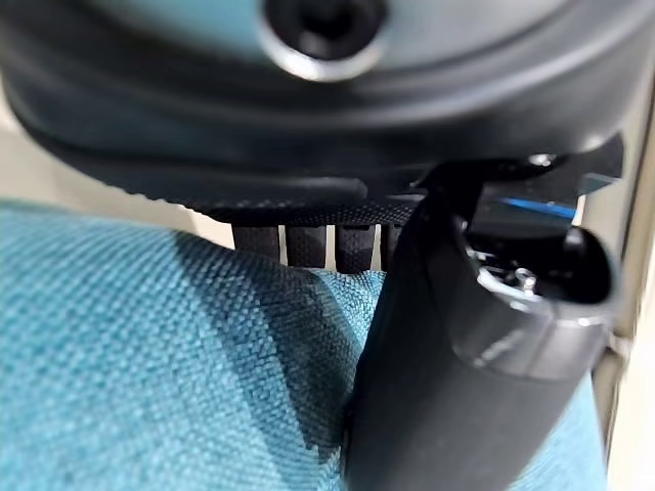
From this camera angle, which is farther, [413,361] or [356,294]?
[356,294]

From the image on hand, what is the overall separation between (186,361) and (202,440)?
0.017 m

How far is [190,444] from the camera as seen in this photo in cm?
6.4

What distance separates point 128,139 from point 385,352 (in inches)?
2.59

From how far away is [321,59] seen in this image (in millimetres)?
47

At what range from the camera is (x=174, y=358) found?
0.219 ft

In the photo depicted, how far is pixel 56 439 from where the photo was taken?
52 millimetres

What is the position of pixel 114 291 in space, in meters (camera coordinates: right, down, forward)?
(-0.047, 0.007, 0.064)

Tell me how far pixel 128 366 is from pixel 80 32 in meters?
0.056

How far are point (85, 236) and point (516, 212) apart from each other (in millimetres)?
89

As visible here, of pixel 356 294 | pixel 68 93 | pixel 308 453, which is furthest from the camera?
pixel 356 294

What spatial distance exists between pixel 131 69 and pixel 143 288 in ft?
0.140

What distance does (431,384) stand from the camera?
6.1 cm

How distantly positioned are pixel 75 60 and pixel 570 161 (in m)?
0.084

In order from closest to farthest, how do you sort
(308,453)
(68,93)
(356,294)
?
(68,93)
(308,453)
(356,294)

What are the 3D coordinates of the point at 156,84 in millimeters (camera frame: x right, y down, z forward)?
(-29, -27, 48)

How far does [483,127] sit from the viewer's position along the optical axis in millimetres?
53

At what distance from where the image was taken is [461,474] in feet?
0.215

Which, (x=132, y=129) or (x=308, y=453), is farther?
(x=308, y=453)

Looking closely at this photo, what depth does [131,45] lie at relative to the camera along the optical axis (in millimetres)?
44

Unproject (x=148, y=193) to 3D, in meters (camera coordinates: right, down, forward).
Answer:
(-0.043, -0.014, 0.068)

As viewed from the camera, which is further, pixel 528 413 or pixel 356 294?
pixel 356 294

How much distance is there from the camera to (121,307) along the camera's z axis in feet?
0.209
